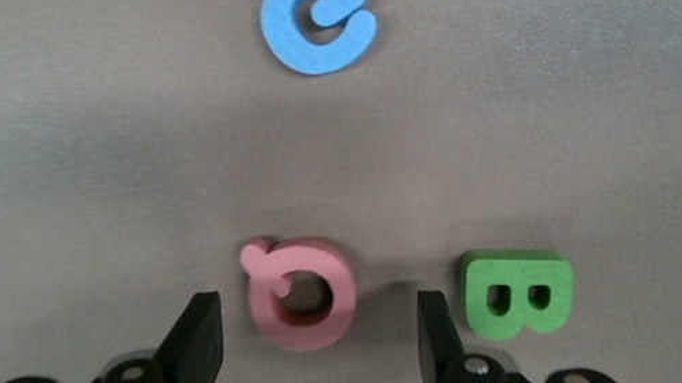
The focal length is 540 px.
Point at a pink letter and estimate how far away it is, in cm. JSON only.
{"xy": [269, 266], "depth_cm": 15.9}
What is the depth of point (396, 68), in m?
0.160
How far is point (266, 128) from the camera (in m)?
0.163
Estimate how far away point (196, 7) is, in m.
0.161
